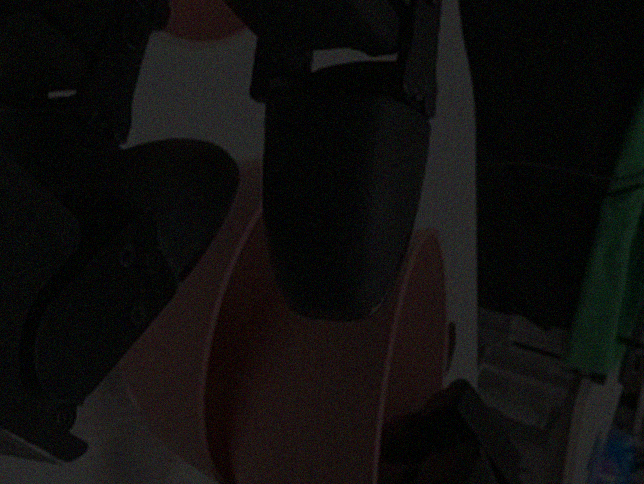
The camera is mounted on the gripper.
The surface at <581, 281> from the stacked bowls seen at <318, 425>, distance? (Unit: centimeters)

91.1 cm

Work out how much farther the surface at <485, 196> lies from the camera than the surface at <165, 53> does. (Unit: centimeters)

75.5 cm

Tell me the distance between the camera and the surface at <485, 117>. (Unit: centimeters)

97.7 cm

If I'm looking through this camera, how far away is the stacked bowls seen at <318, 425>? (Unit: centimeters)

24.0 cm

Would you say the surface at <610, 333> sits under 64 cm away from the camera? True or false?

false

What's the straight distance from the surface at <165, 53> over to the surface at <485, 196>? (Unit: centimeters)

79.7 cm

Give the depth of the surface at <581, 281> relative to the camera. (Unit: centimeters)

109.2 cm

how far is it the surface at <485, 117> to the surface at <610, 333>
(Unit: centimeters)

34.8 cm

